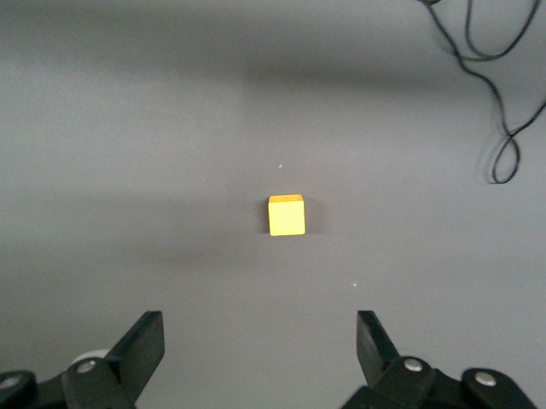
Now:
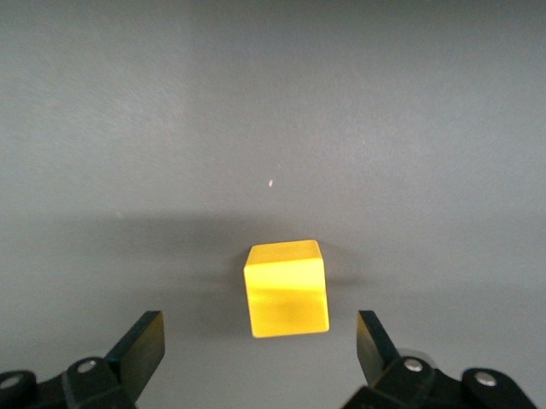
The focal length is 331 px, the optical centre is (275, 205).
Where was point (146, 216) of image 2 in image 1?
[215, 179]
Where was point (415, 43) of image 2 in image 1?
[351, 101]
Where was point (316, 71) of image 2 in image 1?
[303, 112]
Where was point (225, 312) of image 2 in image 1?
[252, 229]
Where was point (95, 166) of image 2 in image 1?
[190, 153]
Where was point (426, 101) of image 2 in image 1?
[355, 129]
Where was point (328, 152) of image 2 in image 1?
[306, 152]
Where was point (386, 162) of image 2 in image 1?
[335, 158]
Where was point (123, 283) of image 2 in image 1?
[201, 212]
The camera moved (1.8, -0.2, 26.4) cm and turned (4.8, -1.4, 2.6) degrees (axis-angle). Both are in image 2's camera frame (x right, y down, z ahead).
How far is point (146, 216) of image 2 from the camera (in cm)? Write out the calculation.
In image 1: (215, 179)
Lens distortion: small
Corrected for the turn = (215, 179) rotated by (-4.8, 1.4, -2.6) degrees = (223, 209)
Disparity in x = 223 − 146 = 77 px
Pixels from centre = 223 − 275 = -52 px
Depth = (focal length × move right − pixels from centre × move ahead) ÷ disparity = (331 × 1.8 − (-52) × 26.4) ÷ 77 = (595.8 − (-1372.8)) ÷ 77 = 1968.6 ÷ 77 = 25.6 cm
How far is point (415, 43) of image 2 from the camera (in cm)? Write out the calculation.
In image 1: (351, 101)
Lens distortion: small
Corrected for the turn = (351, 101) rotated by (-4.8, 1.4, -2.6) degrees = (354, 127)
Disparity in y = 127 − 43 = 84 px
Pixels from centre = 127 − 205 = -78 px
Depth = (focal length × move down − pixels from centre × move ahead) ÷ disparity = (331 × (-0.2) − (-78) × 26.4) ÷ 84 = (-66.2 − (-2059.2)) ÷ 84 = 1993 ÷ 84 = 23.7 cm
